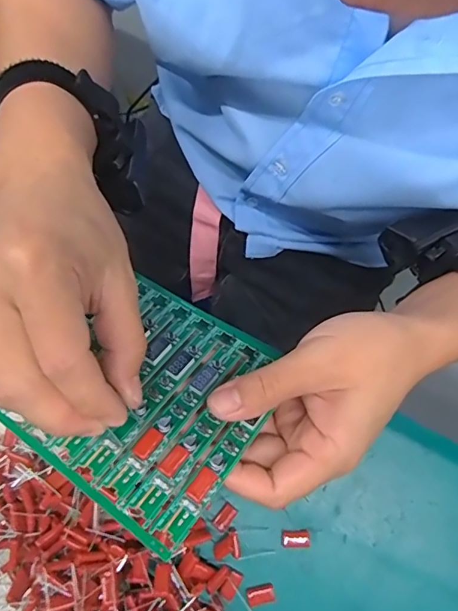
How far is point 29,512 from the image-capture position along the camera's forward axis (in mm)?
262

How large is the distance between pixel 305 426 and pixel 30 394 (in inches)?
5.37

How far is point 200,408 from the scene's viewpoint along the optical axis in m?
0.25

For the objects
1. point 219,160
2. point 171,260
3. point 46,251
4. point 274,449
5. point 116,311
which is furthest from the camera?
point 171,260

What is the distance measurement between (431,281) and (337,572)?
0.643 feet

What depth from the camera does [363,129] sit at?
0.32 metres

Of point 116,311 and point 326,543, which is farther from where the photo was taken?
point 326,543

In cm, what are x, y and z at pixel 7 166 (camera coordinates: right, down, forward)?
(-11.5, -7.2, 24.4)

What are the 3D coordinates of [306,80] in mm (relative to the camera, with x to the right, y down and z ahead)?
(49, -143, 302)

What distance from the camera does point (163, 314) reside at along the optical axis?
29.1 centimetres

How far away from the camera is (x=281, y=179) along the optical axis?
1.246 feet

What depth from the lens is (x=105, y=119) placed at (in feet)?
0.97

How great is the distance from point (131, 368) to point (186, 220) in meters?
0.33

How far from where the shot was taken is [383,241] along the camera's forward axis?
1.073 feet

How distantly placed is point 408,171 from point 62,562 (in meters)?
0.31

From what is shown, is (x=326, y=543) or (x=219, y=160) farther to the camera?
(x=219, y=160)

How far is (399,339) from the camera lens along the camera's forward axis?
0.812 ft

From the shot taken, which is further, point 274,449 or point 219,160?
point 219,160

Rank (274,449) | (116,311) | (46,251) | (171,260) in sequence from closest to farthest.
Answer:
(46,251)
(116,311)
(274,449)
(171,260)

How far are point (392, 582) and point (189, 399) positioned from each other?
0.553 feet

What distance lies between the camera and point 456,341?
271 millimetres

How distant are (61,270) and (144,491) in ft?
0.37

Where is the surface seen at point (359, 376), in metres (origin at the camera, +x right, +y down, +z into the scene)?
(0.066, 0.036, 0.237)
